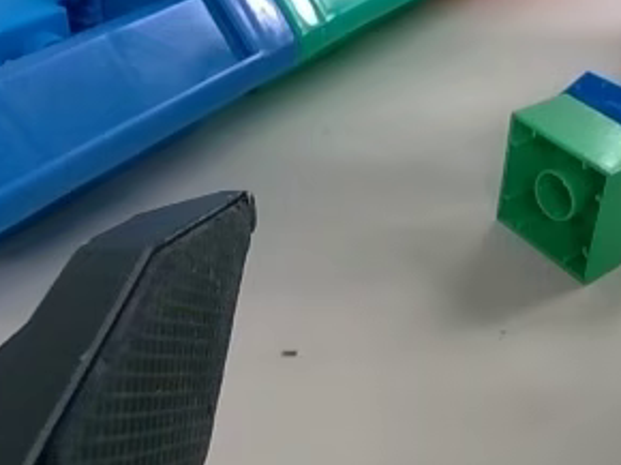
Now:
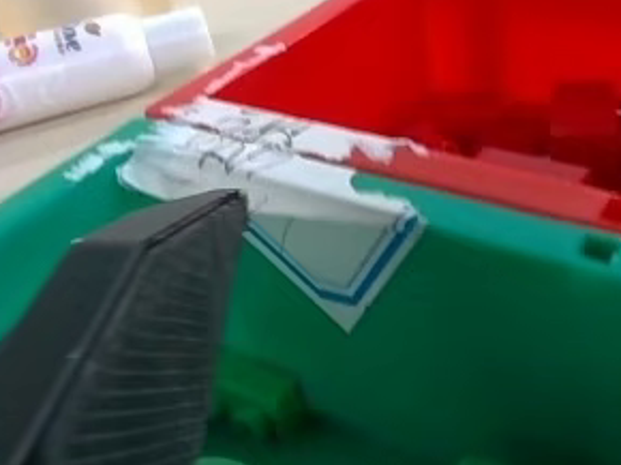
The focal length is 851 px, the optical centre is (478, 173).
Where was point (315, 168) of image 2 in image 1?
out of view
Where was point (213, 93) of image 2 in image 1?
out of view
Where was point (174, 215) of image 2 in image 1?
on the gripper
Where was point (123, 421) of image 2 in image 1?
on the gripper
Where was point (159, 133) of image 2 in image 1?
out of view
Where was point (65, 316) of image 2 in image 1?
on the gripper
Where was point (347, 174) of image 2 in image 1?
out of view
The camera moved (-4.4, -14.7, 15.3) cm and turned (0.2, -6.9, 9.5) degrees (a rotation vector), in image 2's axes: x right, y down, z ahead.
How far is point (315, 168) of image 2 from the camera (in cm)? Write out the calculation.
Match in image 1: out of view, so can't triangulate
Depth ≈ 17.6 cm
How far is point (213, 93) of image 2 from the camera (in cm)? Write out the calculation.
Match in image 1: out of view, so can't triangulate
Depth ≈ 21.5 cm
